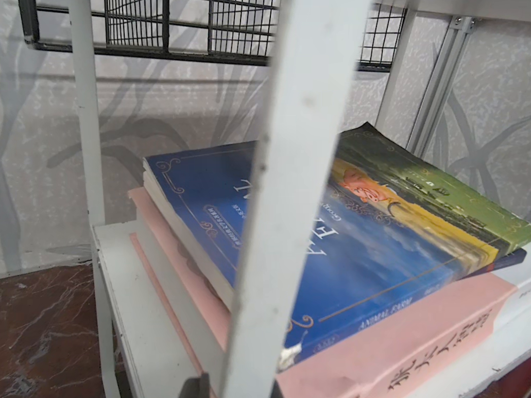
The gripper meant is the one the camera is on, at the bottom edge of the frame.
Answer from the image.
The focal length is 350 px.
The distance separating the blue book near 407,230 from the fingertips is 15 cm.
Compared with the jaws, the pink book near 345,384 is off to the right.
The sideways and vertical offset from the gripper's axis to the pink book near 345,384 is 4 cm to the right and 3 cm down.
